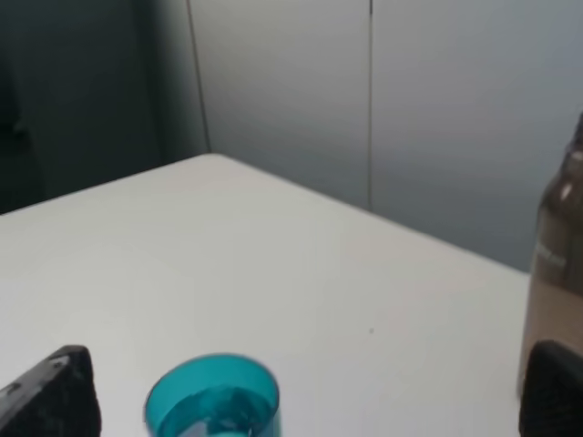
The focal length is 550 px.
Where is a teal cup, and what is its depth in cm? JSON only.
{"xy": [221, 395], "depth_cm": 32.3}
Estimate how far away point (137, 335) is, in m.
0.463
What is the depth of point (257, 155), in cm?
99.5
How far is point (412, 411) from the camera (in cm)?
39.1
